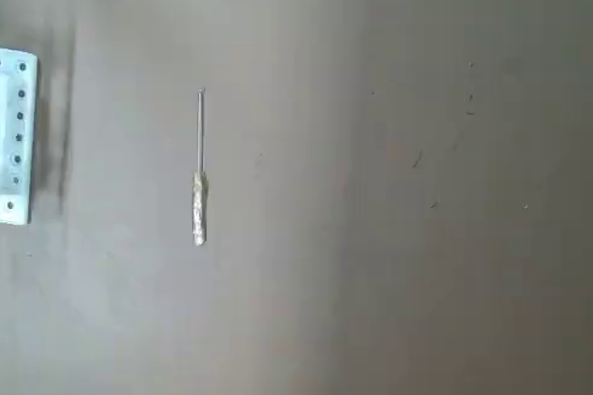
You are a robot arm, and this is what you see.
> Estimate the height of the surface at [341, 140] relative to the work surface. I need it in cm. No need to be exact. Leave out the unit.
0
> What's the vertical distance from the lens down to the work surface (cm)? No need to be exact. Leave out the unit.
59
